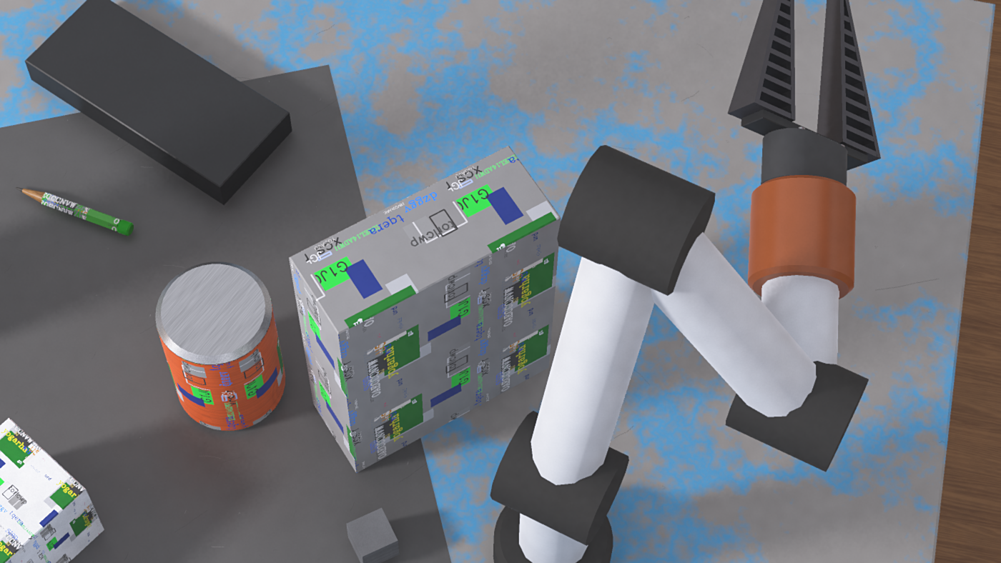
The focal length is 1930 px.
The picture puts the box at 160,97 at a depth of 140 cm.
The vector from the can at 222,345 to the box at 160,97 has a length of 27 cm.
The estimated depth of the pencil at 81,211 from the camera is 137 cm.
From the viewpoint of this photo, the can at 222,345 is 121 cm away.
The 3D distance between the spot at 230,456 and the pencil at 81,211 comes to 22 cm.
